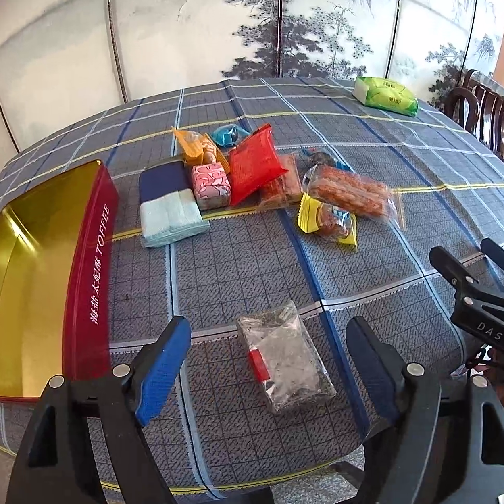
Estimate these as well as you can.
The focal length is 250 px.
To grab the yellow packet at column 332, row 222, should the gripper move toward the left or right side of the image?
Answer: right
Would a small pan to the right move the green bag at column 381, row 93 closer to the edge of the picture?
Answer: no
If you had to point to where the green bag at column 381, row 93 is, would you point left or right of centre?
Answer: right
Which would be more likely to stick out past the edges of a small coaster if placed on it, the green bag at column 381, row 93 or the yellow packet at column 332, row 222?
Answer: the green bag
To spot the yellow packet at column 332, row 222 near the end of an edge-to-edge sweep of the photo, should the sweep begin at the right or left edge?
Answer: left
